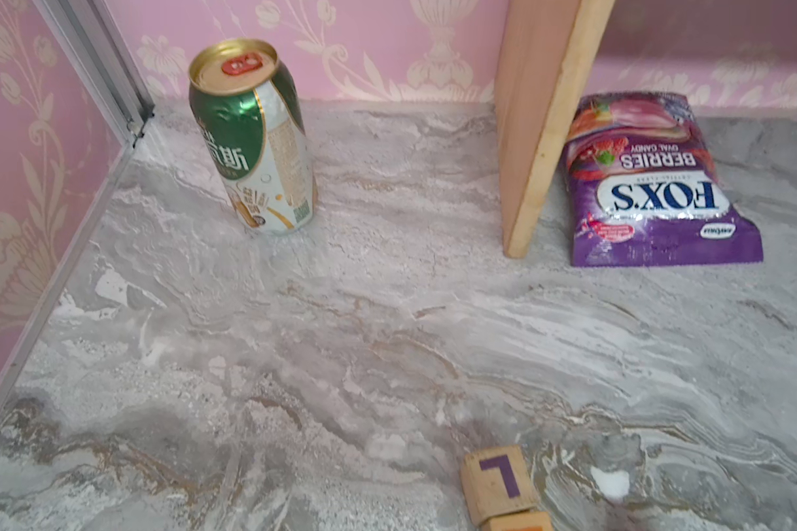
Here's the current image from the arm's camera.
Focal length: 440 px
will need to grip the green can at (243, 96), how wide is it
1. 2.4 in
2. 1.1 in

1

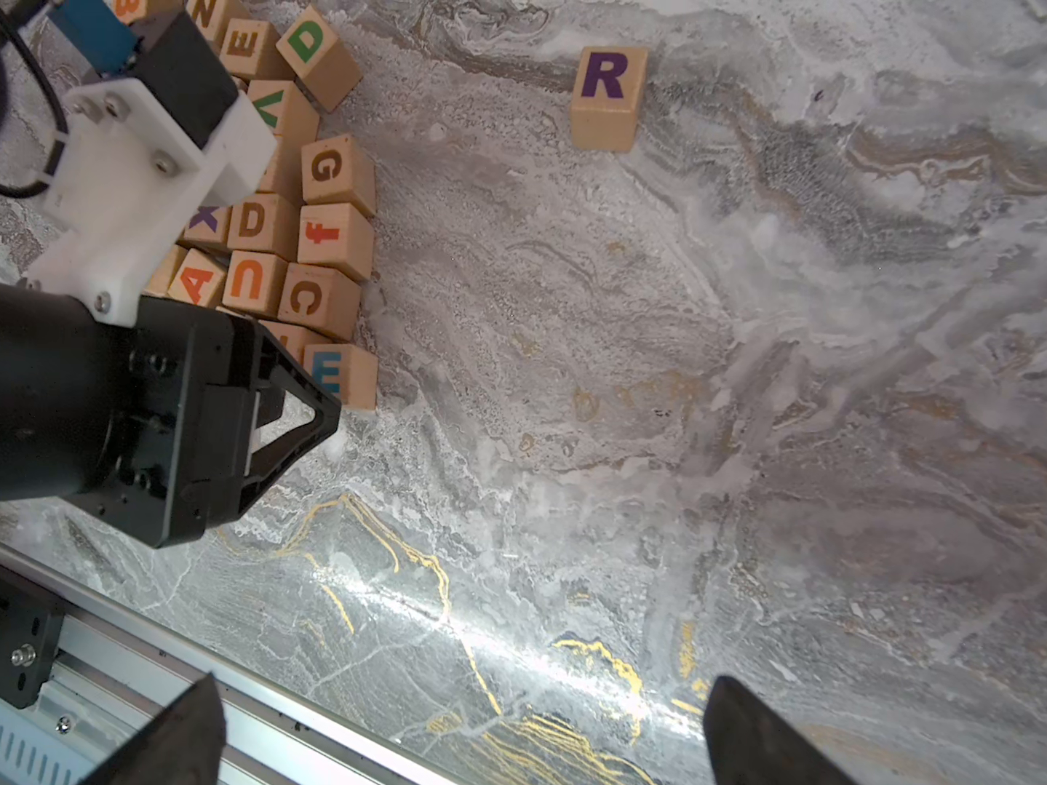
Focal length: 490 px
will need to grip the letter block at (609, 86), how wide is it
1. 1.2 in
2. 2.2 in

1

